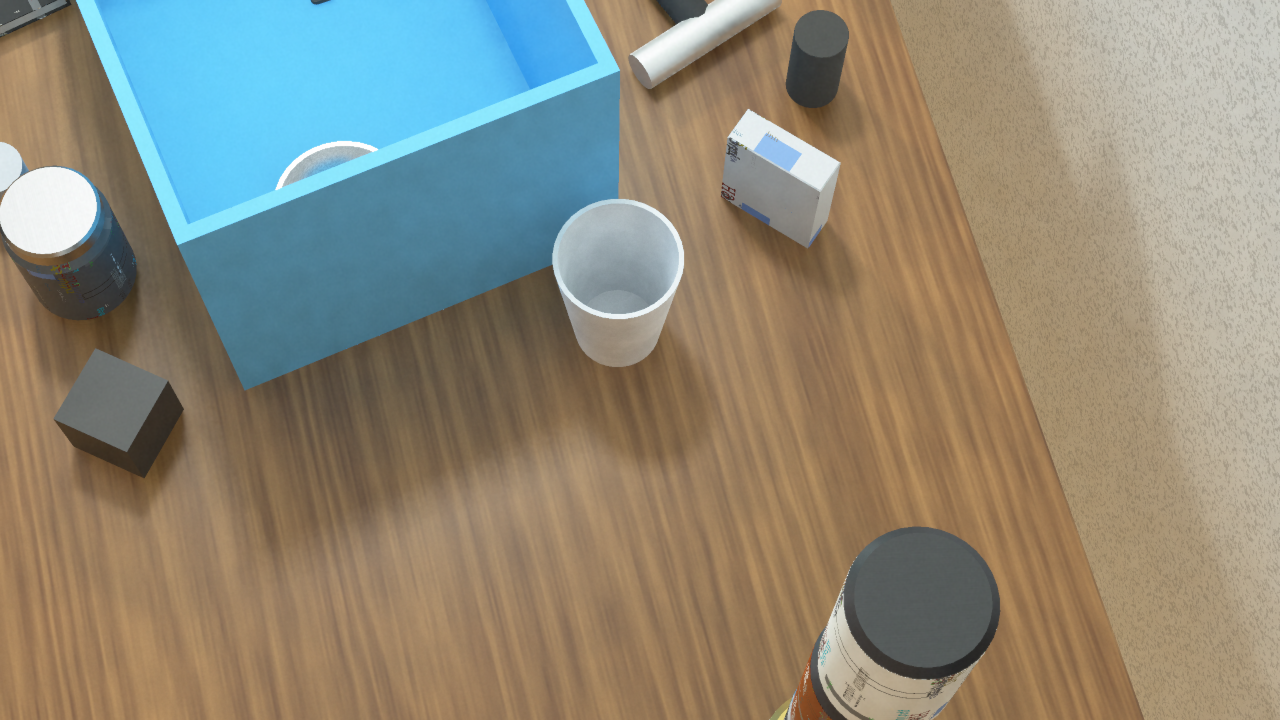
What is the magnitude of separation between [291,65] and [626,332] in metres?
0.327

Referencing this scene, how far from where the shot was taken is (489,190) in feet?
3.951

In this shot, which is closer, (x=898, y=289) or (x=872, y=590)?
(x=872, y=590)

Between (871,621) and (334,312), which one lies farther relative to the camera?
(334,312)

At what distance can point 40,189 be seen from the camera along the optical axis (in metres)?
1.246

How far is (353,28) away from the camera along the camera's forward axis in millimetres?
1399

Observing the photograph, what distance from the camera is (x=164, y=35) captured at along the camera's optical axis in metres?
1.394

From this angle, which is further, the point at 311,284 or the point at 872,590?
the point at 311,284

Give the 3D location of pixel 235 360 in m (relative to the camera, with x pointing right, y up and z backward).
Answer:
(-0.248, 0.000, -1.259)

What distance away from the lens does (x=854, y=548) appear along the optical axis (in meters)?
1.272

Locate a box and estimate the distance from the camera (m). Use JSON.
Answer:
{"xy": [778, 178], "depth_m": 1.286}

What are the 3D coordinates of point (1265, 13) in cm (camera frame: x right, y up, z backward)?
(36.2, 20.0, -119.0)

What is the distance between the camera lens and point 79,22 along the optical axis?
1.401 metres

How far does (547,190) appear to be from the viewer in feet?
4.062

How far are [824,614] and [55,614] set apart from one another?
0.468 m

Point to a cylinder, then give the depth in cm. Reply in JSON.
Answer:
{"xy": [816, 58], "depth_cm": 132.3}

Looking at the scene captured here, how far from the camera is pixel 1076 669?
49.06 inches

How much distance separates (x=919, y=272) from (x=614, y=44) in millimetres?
261

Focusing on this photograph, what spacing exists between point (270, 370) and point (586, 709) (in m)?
0.292
